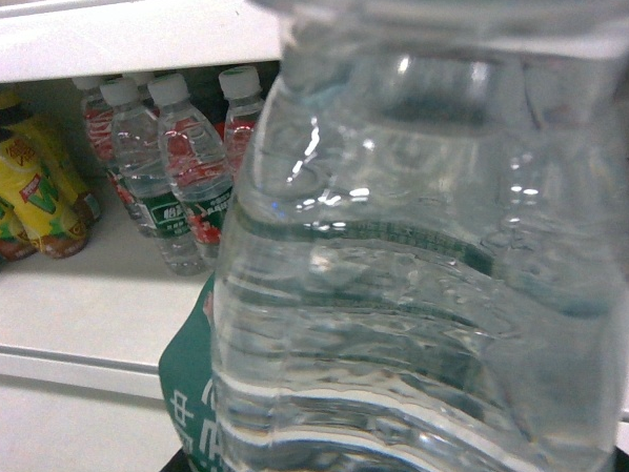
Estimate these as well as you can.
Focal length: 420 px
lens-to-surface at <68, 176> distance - 0.600 m
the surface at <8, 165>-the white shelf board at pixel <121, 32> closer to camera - the white shelf board at pixel <121, 32>
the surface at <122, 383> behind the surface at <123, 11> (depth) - 0.231 m
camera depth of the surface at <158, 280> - 0.515 m
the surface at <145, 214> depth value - 0.458 m
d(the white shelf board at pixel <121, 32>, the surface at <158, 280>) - 0.365 m
